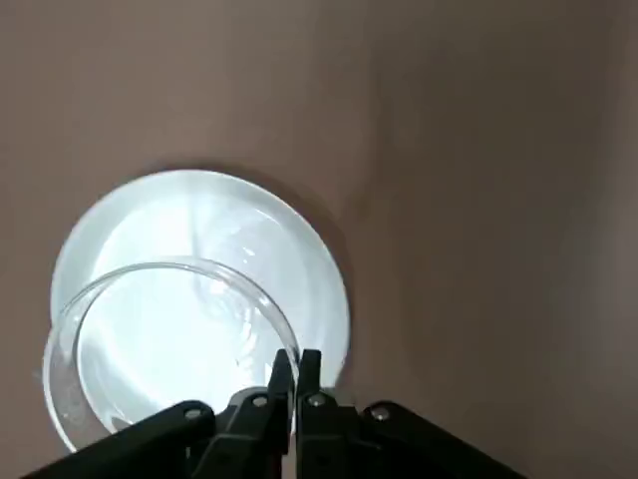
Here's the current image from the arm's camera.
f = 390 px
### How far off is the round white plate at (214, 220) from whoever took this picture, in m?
0.24 meters.

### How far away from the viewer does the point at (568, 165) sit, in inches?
9 inches.

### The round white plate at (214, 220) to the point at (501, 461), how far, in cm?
25 centimeters.

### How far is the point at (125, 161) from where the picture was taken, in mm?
241 millimeters.

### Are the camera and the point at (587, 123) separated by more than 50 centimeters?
No.

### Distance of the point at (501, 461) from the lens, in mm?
262 millimeters.

